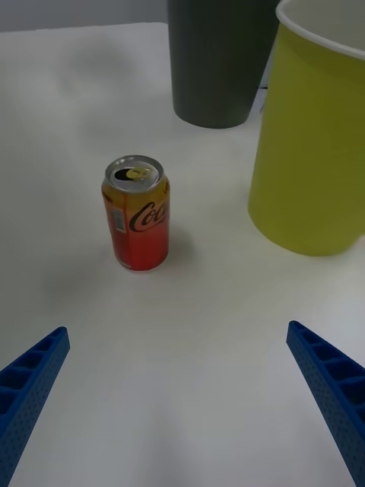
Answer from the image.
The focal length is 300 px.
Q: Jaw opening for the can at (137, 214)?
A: approx. 2.4 inches
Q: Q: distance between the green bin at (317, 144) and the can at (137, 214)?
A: approx. 7.0 inches
